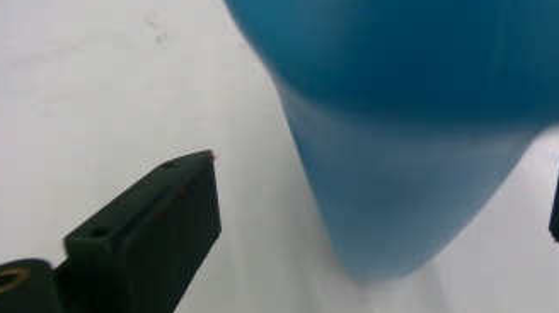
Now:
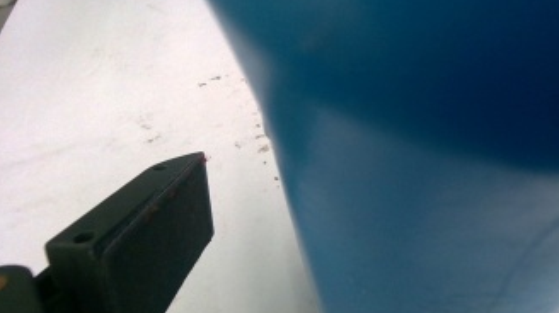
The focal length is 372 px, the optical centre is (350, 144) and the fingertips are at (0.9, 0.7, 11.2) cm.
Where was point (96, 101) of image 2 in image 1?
out of view
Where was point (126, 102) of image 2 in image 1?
out of view
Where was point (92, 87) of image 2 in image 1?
out of view
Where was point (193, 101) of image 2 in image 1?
out of view
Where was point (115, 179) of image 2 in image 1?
[130, 76]
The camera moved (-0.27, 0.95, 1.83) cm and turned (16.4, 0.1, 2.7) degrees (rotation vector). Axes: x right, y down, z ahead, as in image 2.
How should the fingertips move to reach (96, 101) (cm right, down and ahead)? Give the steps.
Same point in image 1: out of view, so can't triangulate
Estimated depth ≈ 24.3 cm
Right of the camera ≈ -16.8 cm
Down from the camera ≈ -2.8 cm
Offset = (right, down, depth) - fingertips = (-16.8, -2.8, 24.3) - (0.9, 0.7, 11.2) = (-17.7, -3.5, 13.1) cm
Would closing now pinch that exact spot? no
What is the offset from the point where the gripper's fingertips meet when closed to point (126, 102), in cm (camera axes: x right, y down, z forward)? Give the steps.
Same point in image 1: out of view, so can't triangulate
Estimated depth ≈ 24.1 cm
Right of the camera = (x - centre x) · depth / focal length = (126 - 350) · 24.1 / 372 = -14.5 cm
Down from the camera = (y - centre y) · depth / focal length = (102 - 144) · 24.1 / 372 = -2.7 cm
Offset = (right, down, depth) - fingertips = (-14.5, -2.7, 24.1) - (0.9, 0.7, 11.2) = (-15.4, -3.4, 12.9) cm
Would closing now pinch that exact spot? no
